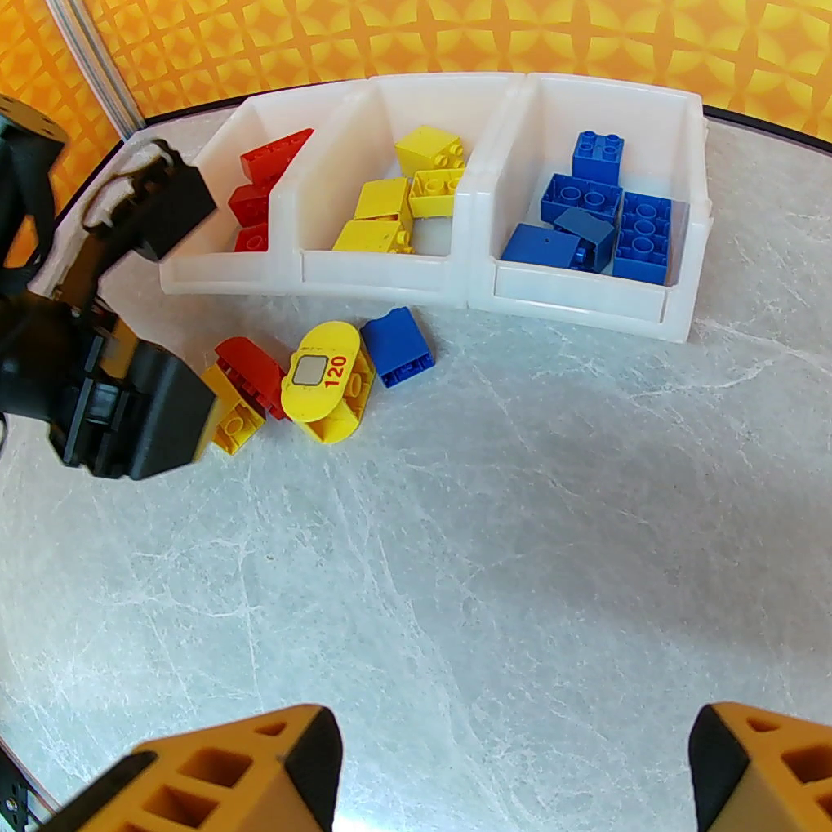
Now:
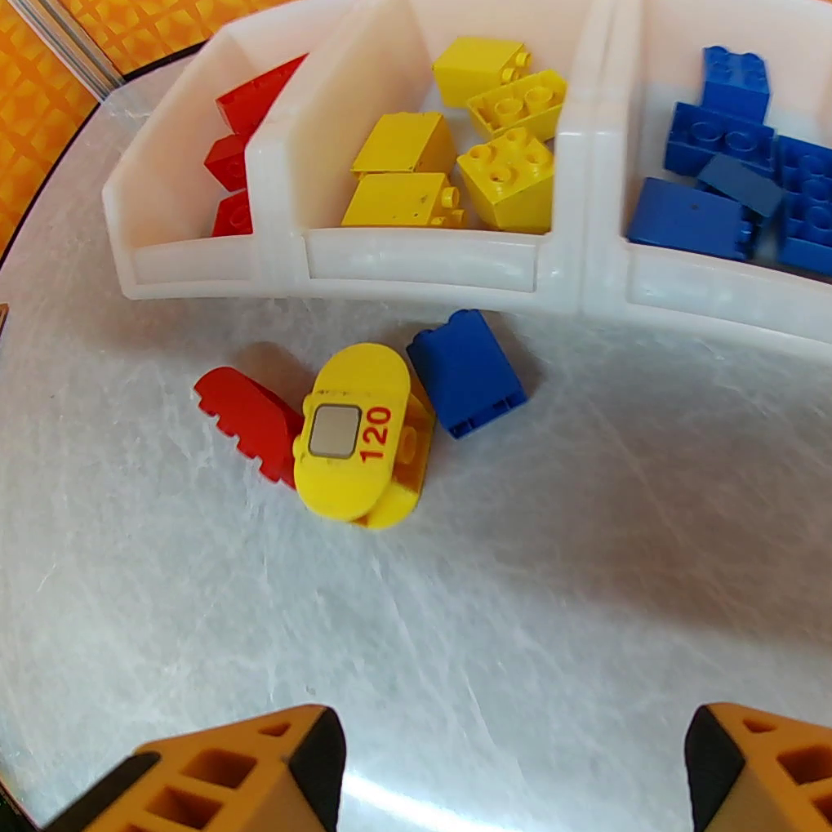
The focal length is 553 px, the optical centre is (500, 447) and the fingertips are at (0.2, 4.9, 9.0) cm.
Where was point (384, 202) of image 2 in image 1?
[360, 237]
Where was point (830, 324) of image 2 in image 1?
[630, 304]
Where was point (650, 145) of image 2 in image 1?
[535, 204]
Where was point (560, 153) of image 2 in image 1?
[455, 206]
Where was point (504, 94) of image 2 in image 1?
[441, 170]
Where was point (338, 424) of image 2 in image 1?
[313, 366]
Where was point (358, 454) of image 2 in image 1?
[323, 383]
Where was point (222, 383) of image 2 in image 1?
[235, 347]
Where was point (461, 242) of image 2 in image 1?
[398, 261]
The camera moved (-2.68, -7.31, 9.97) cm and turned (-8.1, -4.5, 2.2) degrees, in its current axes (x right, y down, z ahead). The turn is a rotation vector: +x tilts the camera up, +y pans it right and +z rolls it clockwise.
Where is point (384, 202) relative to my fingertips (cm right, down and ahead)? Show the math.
Match in image 1: (360, 237)
Lens distortion: too large to triangulate
Depth by eye ~ 20.2 cm
Right of the camera ~ -4.7 cm
Down from the camera ~ -9.9 cm
From the fingertips = (right, down, depth) - fingertips = (-4.7, -9.9, 20.2) - (0.2, 4.9, 9.0) = (-4.9, -14.8, 11.2) cm
Between the fingers? no
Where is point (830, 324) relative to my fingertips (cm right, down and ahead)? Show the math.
Match in image 1: (630, 304)
Lens distortion: too large to triangulate
Depth by eye ~ 15.4 cm
Right of the camera ~ 10.9 cm
Down from the camera ~ -4.1 cm
From the fingertips = (right, down, depth) - fingertips = (10.9, -4.1, 15.4) - (0.2, 4.9, 9.0) = (10.7, -9.0, 6.4) cm
Between the fingers? no
